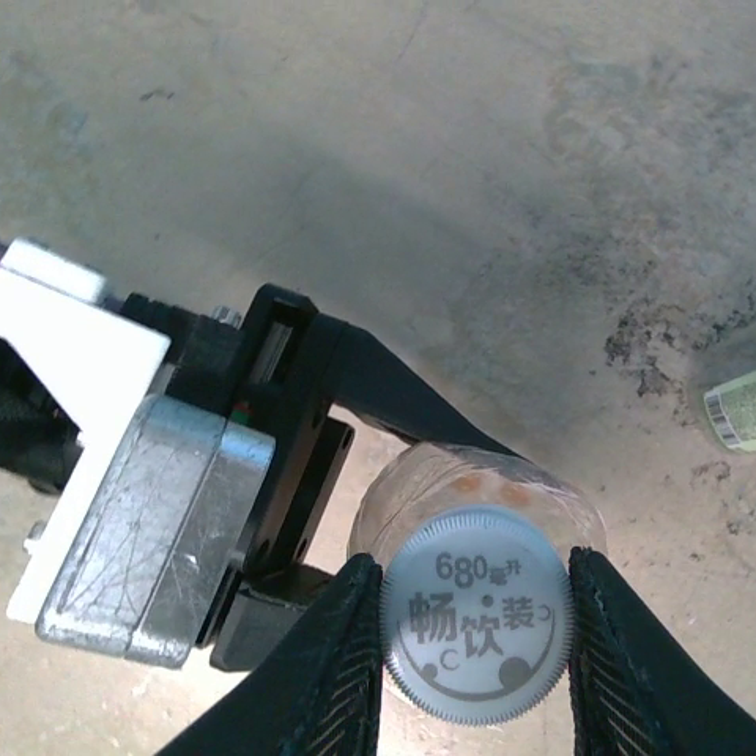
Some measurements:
lateral/vertical alignment correction for the white bottle cap at pixel x=478, y=635
Use metres. Answer in a sentence. If something is missing from the image, reply "can't see it".
=> The lateral and vertical move bringing the gripper in line with the white bottle cap at pixel x=478, y=635 is 0.000m right and 0.002m down.
